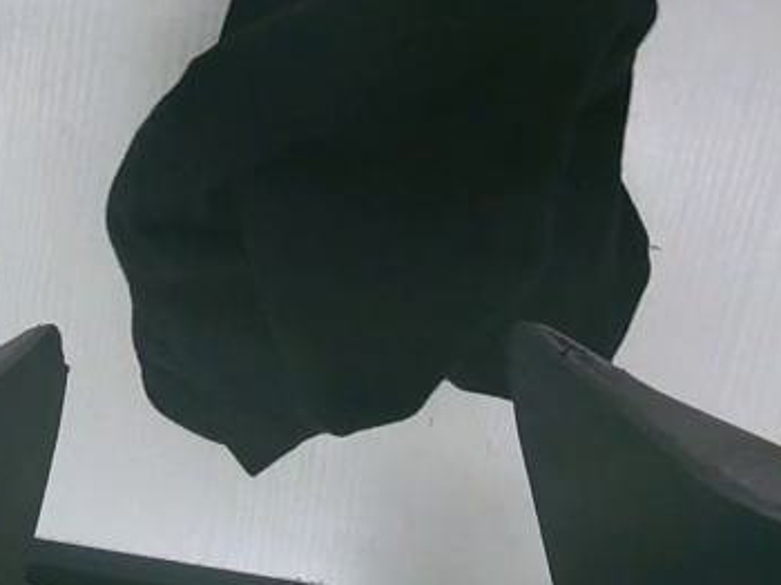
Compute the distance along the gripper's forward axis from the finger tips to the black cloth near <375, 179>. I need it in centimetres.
About 9.3 cm.

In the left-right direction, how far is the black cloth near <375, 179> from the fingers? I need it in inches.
1.0 in right.

